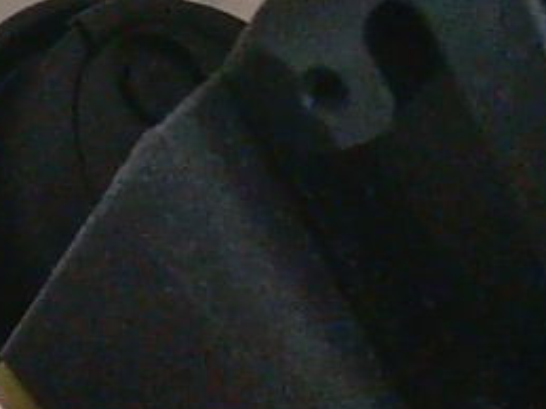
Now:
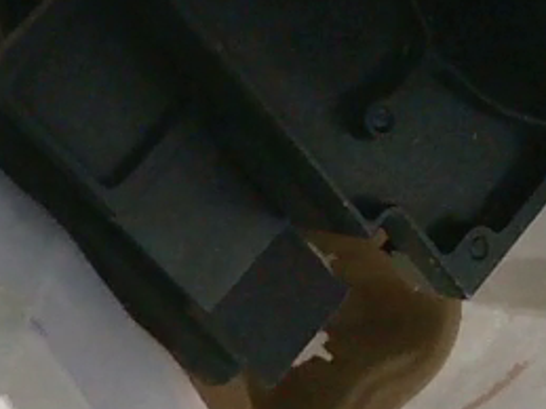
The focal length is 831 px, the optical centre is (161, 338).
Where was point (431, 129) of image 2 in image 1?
moved
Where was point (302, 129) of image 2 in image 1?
moved
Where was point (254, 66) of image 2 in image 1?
moved
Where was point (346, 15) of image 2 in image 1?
moved
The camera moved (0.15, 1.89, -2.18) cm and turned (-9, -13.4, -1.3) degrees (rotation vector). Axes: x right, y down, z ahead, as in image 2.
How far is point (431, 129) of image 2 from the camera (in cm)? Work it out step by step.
Same point in image 1: it moved, so can't triangulate
Depth ~ 10.6 cm
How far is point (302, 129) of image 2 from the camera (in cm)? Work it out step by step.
Same point in image 1: it moved, so can't triangulate
Depth ~ 9.9 cm
